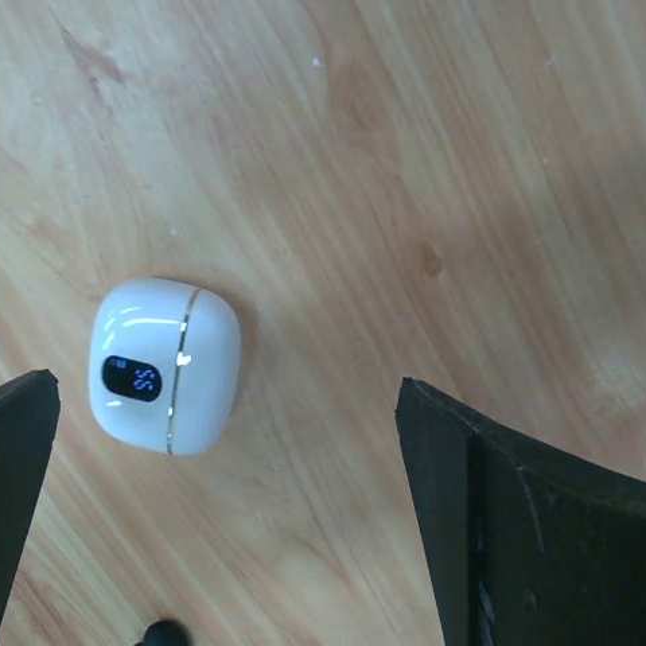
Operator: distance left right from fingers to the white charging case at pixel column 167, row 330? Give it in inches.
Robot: Left: 0.6 in.
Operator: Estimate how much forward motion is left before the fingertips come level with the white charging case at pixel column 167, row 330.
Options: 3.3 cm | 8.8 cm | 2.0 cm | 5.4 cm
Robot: 2.0 cm
